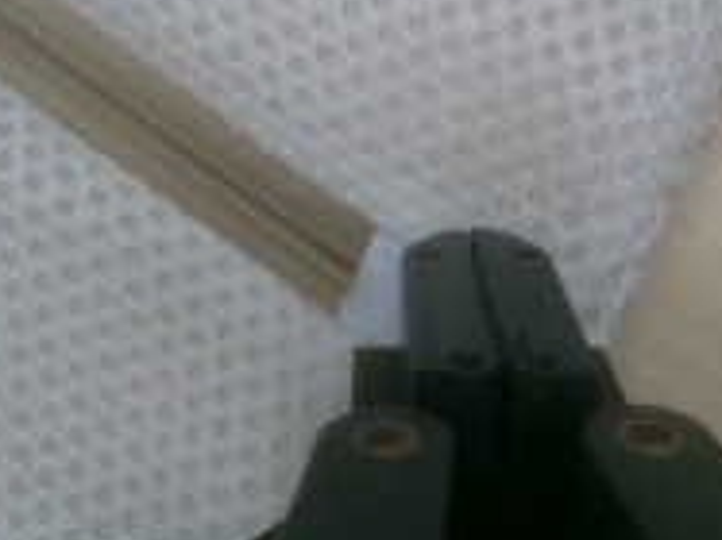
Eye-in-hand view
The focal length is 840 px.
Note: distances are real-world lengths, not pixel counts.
how far is it point (449, 9) to point (561, 237)
2.9 centimetres.
Depth of point (712, 75) from the viewer?
10.0 centimetres.
Can you tell if point (21, 453) is more than 18 centimetres away from the camera?
No.
Estimate the camera's range to point (546, 283).
8.4 centimetres.
Say whether point (225, 433) is located less than 8 centimetres from the camera that shot this.
No.
Along the viewing direction, how far away is point (449, 9)?
9.6 centimetres.
please estimate depth for point (272, 217)
10.1 centimetres.
From the camera, how far is point (561, 237)?
9.4 centimetres.
